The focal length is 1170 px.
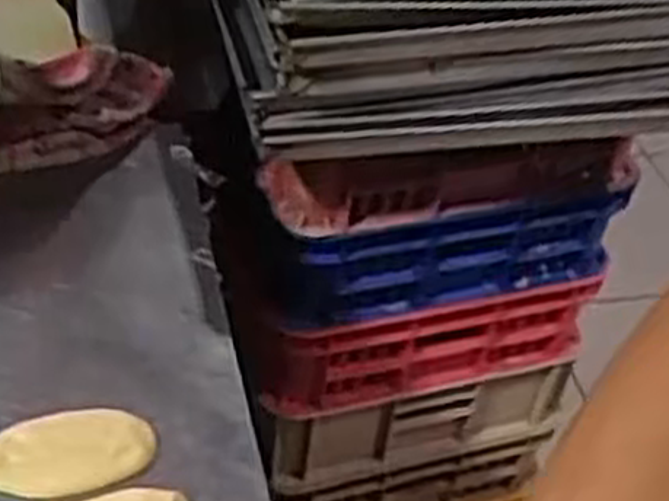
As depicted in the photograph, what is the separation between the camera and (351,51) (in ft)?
3.085

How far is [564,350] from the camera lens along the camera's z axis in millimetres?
1397

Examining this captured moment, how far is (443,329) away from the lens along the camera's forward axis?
4.292ft

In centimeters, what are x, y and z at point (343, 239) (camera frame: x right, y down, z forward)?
(0.9, -1.1, 114.4)

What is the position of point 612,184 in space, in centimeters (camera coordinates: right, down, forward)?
(30.3, -7.3, 127.5)

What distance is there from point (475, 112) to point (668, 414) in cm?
64.1

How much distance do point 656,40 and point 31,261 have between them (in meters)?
0.576

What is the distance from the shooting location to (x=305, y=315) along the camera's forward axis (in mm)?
1219

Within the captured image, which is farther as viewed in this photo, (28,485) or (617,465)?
(28,485)

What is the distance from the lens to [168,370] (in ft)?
2.587

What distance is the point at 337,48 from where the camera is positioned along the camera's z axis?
3.064ft

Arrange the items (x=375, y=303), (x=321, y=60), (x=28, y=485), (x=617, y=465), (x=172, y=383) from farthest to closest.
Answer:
(x=375, y=303) > (x=321, y=60) > (x=172, y=383) > (x=28, y=485) > (x=617, y=465)

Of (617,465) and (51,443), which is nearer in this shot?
(617,465)

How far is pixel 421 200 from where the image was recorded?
3.892 feet

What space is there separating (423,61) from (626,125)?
0.236 meters

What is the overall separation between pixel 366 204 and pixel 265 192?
0.110 metres

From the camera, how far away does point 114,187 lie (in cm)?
90.2

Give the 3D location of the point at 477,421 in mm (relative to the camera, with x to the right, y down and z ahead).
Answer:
(174, 208, 1443)

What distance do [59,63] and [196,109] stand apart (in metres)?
0.183

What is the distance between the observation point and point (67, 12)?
0.907m

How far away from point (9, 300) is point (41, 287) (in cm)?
2.5

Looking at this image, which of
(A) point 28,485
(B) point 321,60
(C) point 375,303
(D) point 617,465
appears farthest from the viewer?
(C) point 375,303

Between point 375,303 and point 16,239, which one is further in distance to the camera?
point 375,303
